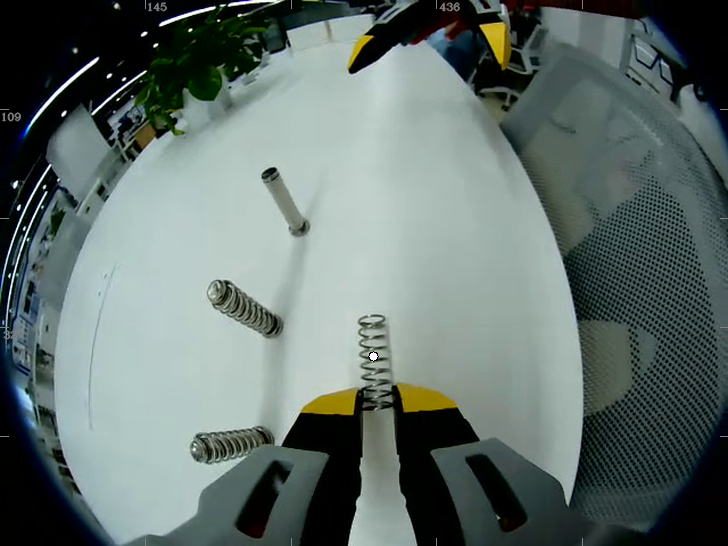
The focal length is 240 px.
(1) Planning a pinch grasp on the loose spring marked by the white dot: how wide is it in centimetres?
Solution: about 1.9 cm
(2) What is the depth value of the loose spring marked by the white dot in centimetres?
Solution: about 13.4 cm
